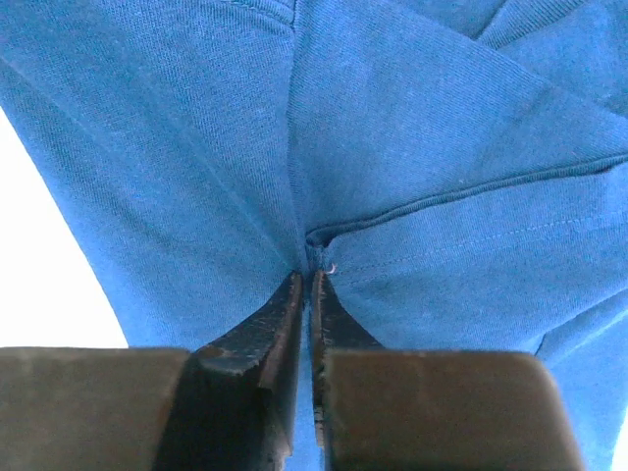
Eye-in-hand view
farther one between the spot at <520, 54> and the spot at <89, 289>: The spot at <89, 289>
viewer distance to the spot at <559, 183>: 5.2 in
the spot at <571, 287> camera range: 5.7 in
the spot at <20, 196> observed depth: 5.1 in
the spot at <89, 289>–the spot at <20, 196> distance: 1.7 in
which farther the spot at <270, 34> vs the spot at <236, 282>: The spot at <236, 282>
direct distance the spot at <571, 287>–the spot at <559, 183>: 1.7 in
